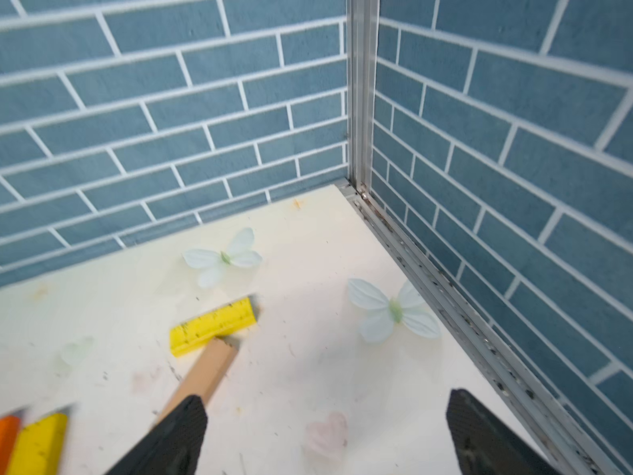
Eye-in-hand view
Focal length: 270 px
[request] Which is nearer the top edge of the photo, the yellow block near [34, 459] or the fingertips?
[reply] The fingertips are nearer the top of the photo than the yellow block near [34, 459].
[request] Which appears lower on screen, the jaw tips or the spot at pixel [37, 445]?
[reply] The spot at pixel [37, 445] is lower in the picture.
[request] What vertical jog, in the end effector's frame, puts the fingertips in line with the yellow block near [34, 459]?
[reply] Move the gripper 0.164 m down.
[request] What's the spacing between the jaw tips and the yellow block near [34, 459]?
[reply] About 0.301 m straight-line.
